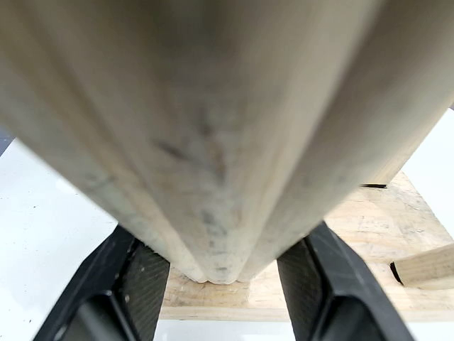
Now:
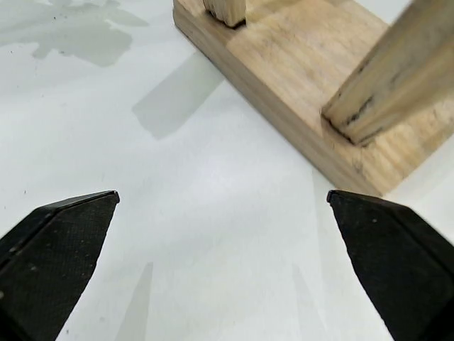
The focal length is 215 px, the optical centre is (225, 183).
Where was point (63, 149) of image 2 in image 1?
hidden
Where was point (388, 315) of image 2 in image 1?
on the gripper
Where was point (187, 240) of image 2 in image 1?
out of view
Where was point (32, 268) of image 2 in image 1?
on the gripper
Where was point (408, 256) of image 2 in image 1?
on the gripper
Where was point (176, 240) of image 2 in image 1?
out of view
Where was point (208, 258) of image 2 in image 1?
out of view
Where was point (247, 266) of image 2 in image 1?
out of view
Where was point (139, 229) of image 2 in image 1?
out of view
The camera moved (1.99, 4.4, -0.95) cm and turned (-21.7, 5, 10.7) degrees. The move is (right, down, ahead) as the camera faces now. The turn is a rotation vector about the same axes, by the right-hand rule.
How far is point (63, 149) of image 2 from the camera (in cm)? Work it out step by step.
Same point in image 1: hidden, so can't triangulate
Estimated depth ~ 16.1 cm
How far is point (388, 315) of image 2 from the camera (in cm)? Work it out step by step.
Same point in image 1: it moves with the camera, so can't triangulate
Estimated depth ~ 6.3 cm
